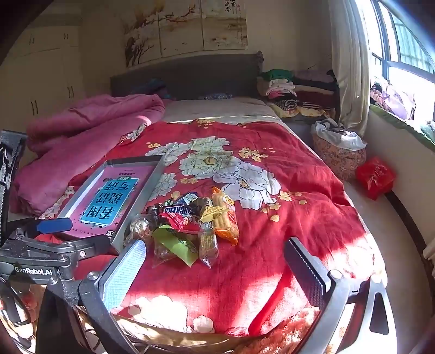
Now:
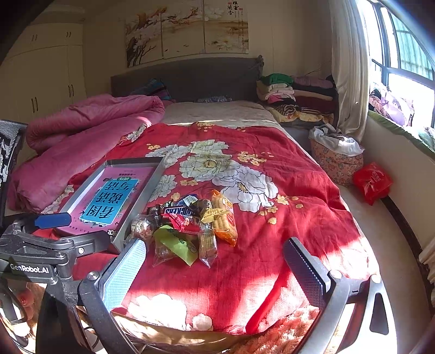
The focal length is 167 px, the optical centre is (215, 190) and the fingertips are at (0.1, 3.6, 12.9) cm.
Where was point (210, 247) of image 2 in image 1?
[210, 247]
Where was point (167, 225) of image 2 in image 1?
[167, 224]
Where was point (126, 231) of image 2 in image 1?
[125, 231]
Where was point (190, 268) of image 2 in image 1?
[191, 269]
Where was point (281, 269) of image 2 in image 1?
[284, 269]
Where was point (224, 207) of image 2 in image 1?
[224, 205]
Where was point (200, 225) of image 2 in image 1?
[200, 224]
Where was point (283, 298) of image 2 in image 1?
[287, 299]
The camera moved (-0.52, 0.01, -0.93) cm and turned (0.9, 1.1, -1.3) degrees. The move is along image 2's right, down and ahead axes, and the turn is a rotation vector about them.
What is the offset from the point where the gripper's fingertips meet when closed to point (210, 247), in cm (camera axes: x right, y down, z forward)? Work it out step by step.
In image 1: (210, 247)
Lens distortion: small
With the camera's turn undone = (210, 247) rotated by (-0.9, -1.1, 1.3) degrees = (205, 250)
Shift in x = 205 - 210 = -5 px, too small to triangulate
Estimated depth ~ 22.7 cm
Right of the camera ~ -0.8 cm
Down from the camera ~ 8.0 cm
From the fingertips = (right, down, depth) - fingertips = (-0.8, 8.0, 22.7) - (0.1, 3.6, 12.9) = (-0.9, 4.4, 9.8) cm
Between the fingers? no
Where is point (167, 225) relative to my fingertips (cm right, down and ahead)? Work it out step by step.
In image 1: (167, 224)
Lens distortion: small
With the camera's turn undone = (167, 224) rotated by (-0.9, -1.1, 1.3) degrees = (163, 226)
Shift in x = 163 - 167 = -4 px, too small to triangulate
Estimated depth ~ 27.1 cm
Right of the camera ~ -8.1 cm
Down from the camera ~ 5.9 cm
From the fingertips = (right, down, depth) - fingertips = (-8.1, 5.9, 27.1) - (0.1, 3.6, 12.9) = (-8.2, 2.3, 14.2) cm
Between the fingers? no
